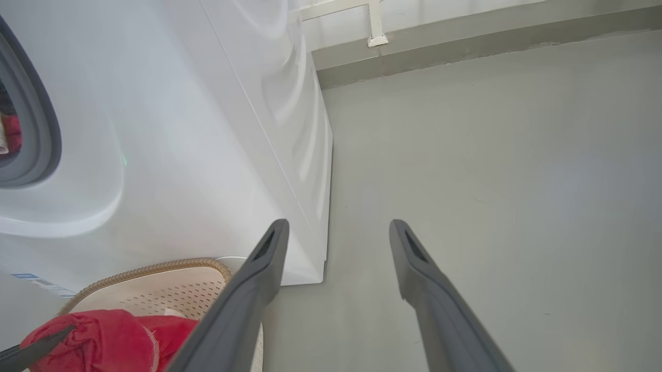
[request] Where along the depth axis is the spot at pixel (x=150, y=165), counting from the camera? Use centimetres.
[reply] 23.0 cm.
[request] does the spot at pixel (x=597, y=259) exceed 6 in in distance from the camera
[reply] Yes.
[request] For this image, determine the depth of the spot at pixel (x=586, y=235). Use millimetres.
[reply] 388 mm.
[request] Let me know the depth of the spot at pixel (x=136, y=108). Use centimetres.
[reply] 18.8 cm.
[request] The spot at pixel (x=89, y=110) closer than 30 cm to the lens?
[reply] Yes.
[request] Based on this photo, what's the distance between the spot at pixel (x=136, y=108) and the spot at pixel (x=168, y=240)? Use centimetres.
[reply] 18.8 cm.
